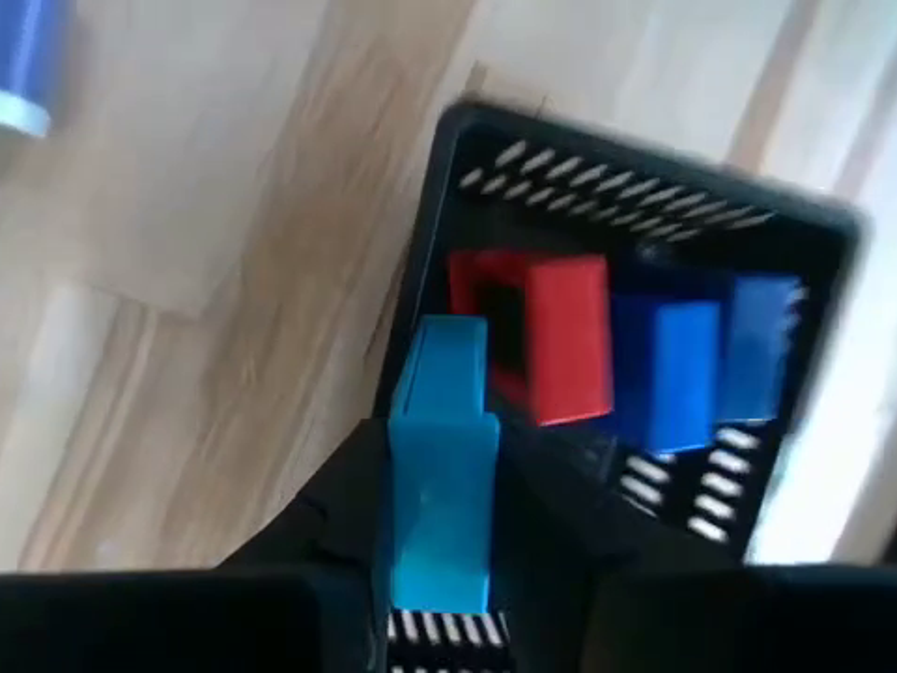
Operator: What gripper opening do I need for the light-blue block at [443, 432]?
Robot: 15 mm wide.
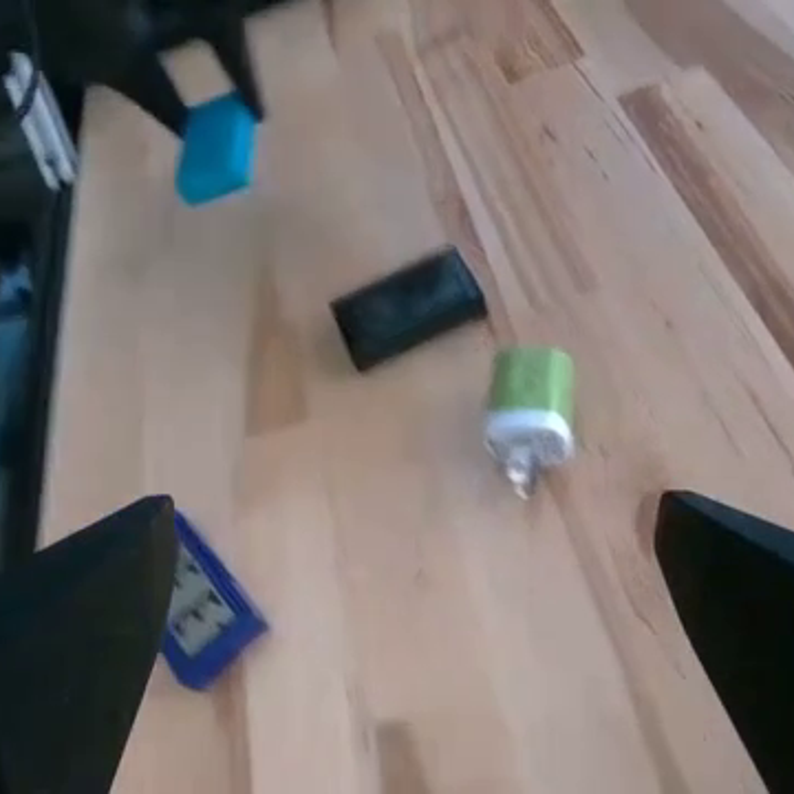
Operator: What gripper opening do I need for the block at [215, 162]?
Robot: 35 mm wide.
